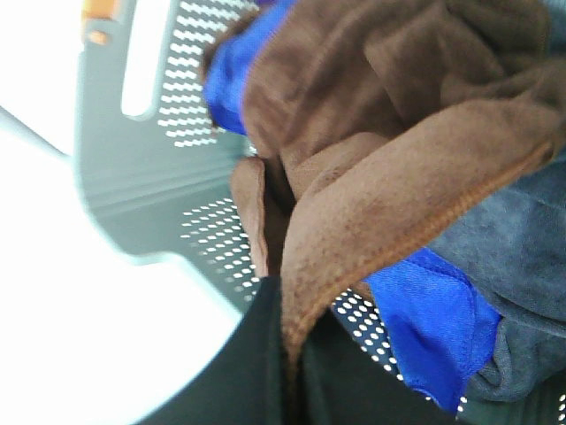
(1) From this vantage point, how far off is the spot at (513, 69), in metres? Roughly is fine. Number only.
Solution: 0.25
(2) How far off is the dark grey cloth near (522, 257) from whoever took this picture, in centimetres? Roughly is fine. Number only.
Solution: 29
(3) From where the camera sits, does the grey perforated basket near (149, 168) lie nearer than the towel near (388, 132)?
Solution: No
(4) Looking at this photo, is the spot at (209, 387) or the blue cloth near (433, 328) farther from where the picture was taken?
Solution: blue cloth near (433, 328)
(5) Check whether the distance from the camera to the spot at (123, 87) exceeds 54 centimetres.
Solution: No
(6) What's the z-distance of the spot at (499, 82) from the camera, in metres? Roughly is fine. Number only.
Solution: 0.25
